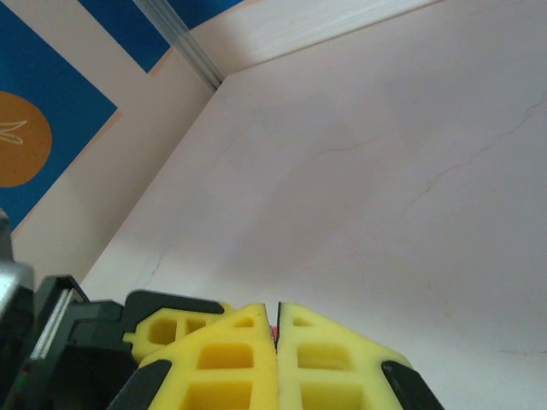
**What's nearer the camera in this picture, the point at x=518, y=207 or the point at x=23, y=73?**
The point at x=518, y=207

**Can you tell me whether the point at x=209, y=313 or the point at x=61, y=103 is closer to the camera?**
The point at x=209, y=313

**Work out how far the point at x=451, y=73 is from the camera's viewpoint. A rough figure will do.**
39 centimetres

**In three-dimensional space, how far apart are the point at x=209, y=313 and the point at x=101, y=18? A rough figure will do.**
74 centimetres

